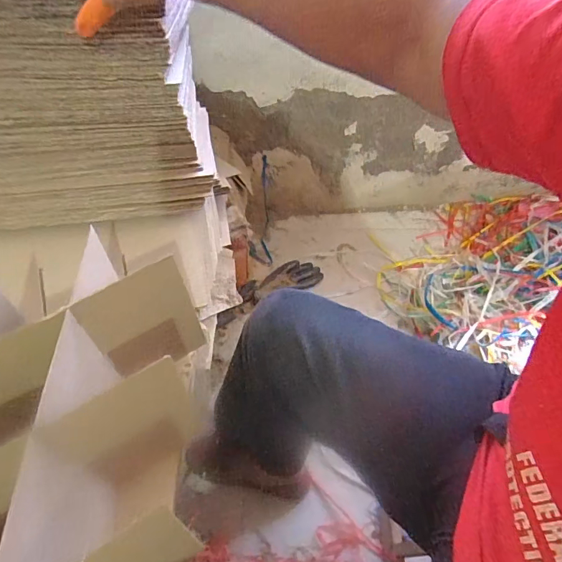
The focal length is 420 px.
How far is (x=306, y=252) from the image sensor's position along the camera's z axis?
119.0 centimetres

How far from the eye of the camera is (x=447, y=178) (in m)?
1.245

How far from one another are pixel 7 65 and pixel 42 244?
0.774ft

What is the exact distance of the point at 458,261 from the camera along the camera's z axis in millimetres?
1125

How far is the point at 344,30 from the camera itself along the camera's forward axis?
31.8 centimetres

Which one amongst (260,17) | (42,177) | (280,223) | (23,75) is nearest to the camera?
(260,17)

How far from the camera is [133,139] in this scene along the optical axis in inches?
22.33

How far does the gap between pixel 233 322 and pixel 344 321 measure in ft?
1.859

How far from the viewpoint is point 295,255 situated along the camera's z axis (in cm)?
118.6

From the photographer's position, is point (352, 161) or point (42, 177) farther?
point (352, 161)

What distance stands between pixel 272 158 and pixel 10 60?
28.33 inches

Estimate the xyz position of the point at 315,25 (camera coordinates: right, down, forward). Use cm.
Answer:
(2.7, -19.8, 32.5)

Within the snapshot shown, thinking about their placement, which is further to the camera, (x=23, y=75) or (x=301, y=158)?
(x=301, y=158)

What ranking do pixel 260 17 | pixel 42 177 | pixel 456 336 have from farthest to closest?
pixel 456 336, pixel 42 177, pixel 260 17

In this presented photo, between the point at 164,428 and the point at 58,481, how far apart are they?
0.123 meters

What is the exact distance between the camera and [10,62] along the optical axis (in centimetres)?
48.6

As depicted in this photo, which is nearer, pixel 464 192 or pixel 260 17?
pixel 260 17

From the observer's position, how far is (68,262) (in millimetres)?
621

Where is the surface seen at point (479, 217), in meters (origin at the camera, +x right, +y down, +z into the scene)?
(0.602, -0.194, 1.271)

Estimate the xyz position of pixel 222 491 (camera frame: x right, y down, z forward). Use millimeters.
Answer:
(-113, 409, 813)

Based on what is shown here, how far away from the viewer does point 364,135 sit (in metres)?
1.107

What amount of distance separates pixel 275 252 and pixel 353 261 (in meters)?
0.222

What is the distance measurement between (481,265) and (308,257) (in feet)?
1.499
